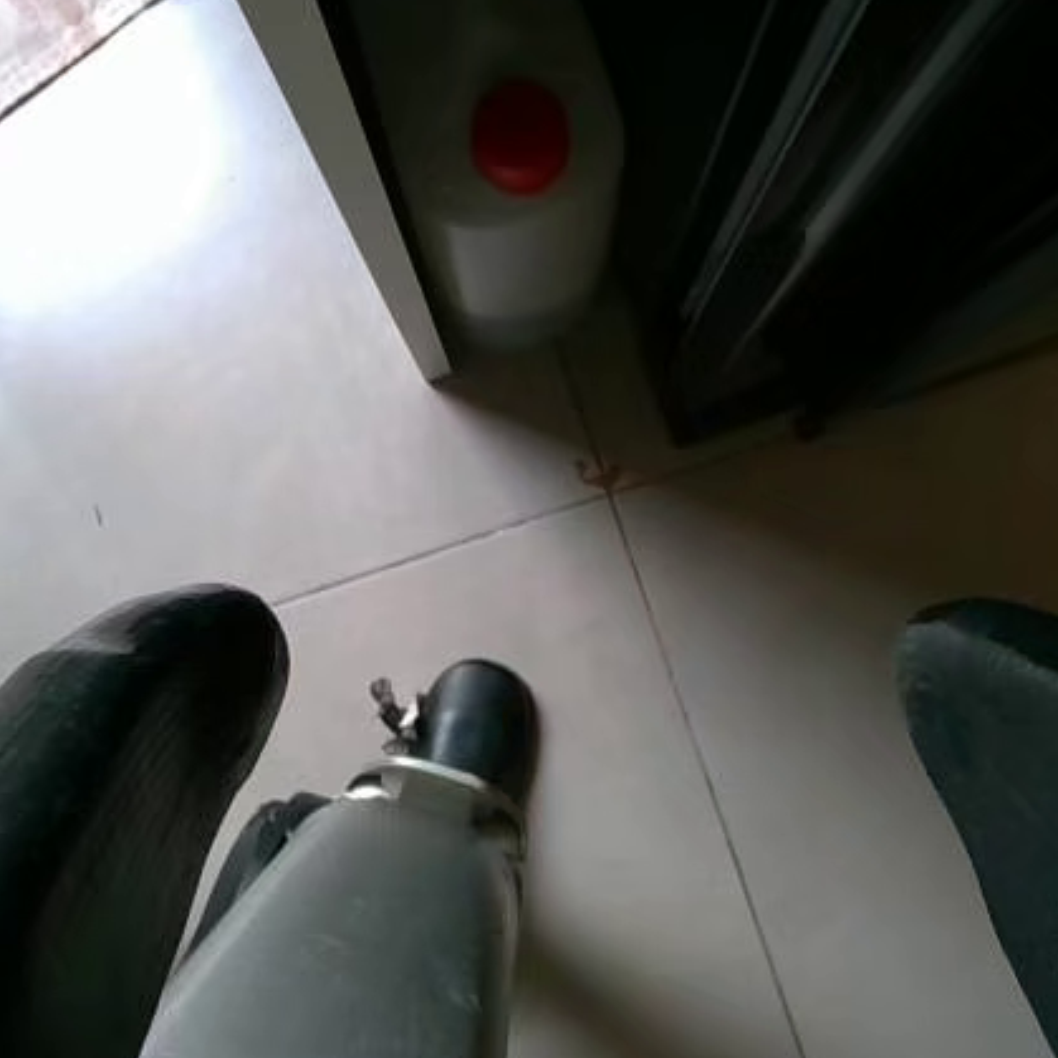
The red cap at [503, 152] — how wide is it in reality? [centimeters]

4.2 centimeters

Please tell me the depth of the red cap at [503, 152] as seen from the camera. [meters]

0.435 meters

